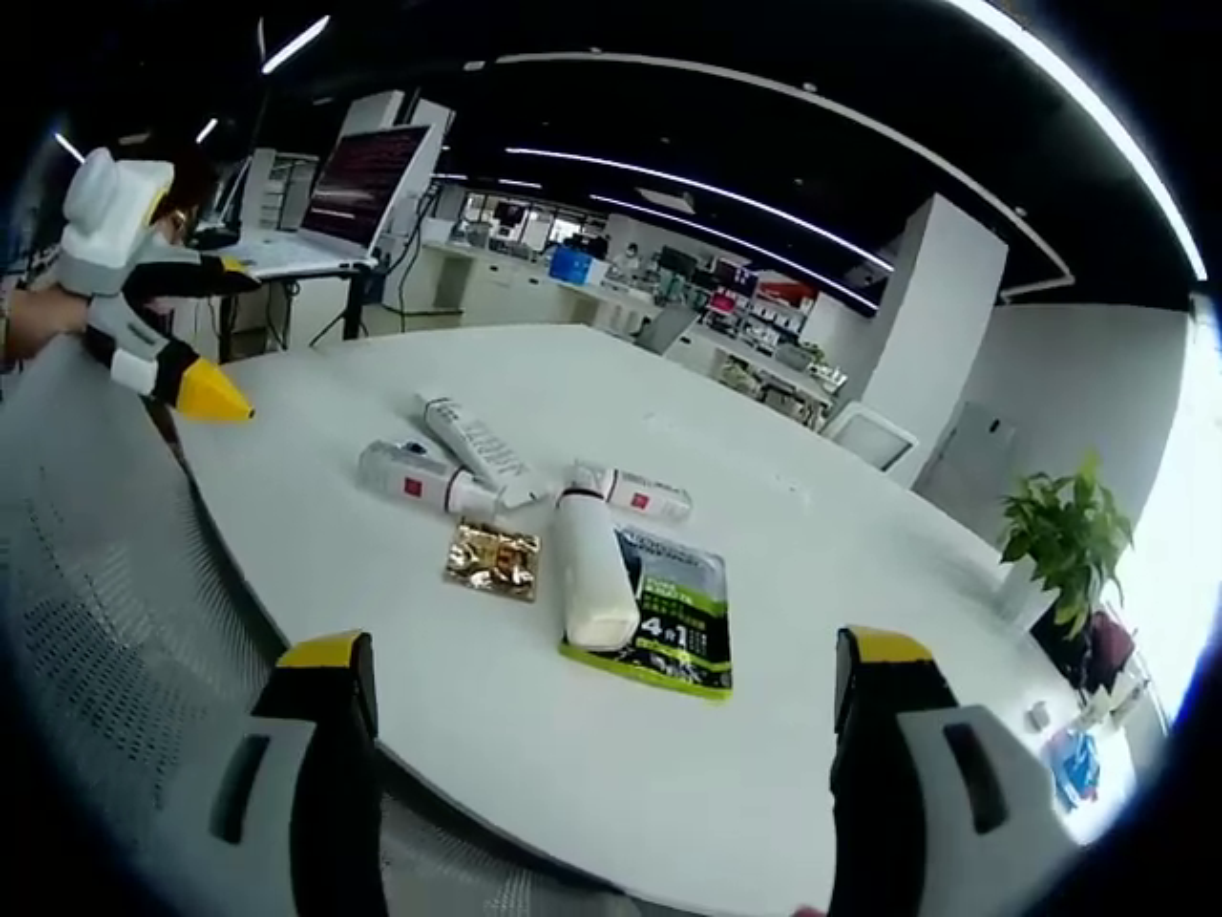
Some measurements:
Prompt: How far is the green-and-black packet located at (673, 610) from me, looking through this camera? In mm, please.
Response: 278 mm.

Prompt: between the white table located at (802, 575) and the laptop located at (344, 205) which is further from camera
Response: The laptop.

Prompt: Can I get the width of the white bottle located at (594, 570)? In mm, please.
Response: 44 mm.

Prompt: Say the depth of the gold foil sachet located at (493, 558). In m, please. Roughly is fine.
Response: 0.27 m.

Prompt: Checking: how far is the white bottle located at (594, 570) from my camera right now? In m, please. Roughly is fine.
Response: 0.24 m.

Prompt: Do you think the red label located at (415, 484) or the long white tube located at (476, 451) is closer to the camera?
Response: The red label.

